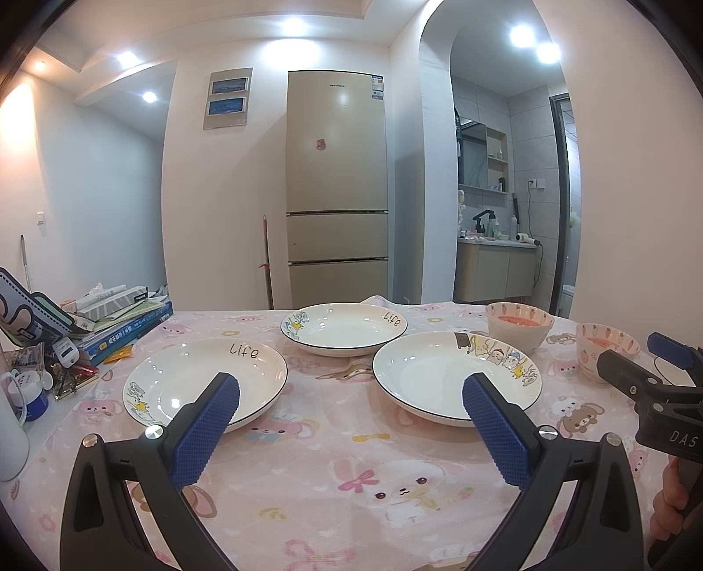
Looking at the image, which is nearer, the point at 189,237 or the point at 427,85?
the point at 427,85

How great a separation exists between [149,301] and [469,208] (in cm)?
219.7

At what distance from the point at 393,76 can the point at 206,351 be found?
217.4 centimetres

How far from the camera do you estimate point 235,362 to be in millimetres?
346

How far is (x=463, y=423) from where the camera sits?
0.199 meters

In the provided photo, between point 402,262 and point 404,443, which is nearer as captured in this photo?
point 404,443

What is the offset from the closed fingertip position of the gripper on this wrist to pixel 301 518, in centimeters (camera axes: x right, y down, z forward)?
(-3.4, 12.0, 0.7)

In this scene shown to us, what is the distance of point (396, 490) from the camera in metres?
0.164

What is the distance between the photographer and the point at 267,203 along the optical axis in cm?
164.3

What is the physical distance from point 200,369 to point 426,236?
143.0 centimetres

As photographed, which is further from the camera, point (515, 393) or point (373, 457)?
point (515, 393)

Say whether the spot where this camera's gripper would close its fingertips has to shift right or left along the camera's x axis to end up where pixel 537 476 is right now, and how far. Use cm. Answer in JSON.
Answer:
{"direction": "right", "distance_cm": 4.7}

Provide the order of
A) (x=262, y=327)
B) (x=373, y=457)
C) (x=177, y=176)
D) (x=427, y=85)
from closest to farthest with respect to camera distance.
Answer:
1. (x=373, y=457)
2. (x=262, y=327)
3. (x=427, y=85)
4. (x=177, y=176)

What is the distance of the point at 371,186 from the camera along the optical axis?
1.298 meters

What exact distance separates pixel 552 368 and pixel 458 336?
0.161 metres

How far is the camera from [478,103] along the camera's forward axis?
1.762 m

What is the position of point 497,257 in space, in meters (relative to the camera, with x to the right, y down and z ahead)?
(1.003, -0.267, 1.654)

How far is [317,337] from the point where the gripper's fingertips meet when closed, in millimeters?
323

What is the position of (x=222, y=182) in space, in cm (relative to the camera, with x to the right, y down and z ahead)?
(-86.2, -76.2, 153.8)

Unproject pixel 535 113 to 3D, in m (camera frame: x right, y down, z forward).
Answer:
(1.620, -1.603, 1.537)

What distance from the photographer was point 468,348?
363 mm

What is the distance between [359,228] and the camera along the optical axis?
1342 mm

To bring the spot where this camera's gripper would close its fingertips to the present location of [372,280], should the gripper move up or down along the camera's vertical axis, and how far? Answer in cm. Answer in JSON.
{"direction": "up", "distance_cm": 12.1}

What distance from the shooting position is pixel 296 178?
3.967ft

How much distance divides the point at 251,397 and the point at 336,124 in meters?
1.329

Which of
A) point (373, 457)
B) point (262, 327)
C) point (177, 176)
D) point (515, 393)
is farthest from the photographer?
point (177, 176)

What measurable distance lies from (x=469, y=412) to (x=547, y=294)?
2321 millimetres
